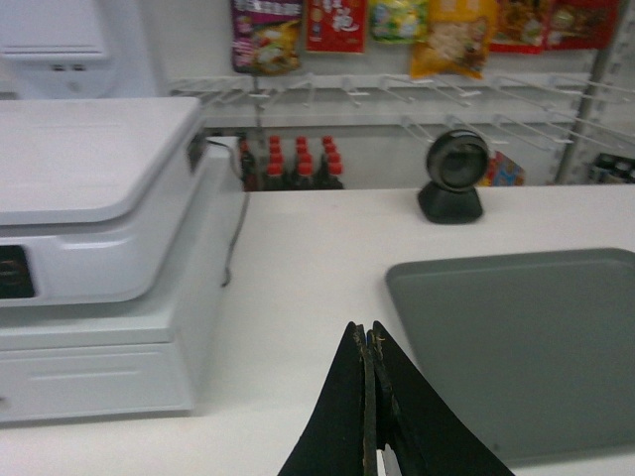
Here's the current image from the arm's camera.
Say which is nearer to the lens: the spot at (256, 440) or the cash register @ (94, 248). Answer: the cash register @ (94, 248)
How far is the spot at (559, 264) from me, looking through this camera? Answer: ~52.0 centimeters
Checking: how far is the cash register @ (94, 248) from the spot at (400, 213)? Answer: ~47.3 centimeters
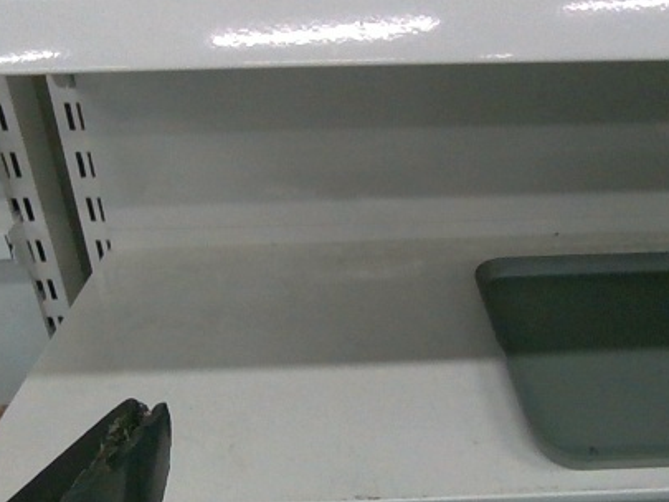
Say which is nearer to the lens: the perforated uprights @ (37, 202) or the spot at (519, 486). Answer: the spot at (519, 486)
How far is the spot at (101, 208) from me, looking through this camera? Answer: ~67.6 centimeters
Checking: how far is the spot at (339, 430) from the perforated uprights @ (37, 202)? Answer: ~40.5 centimeters
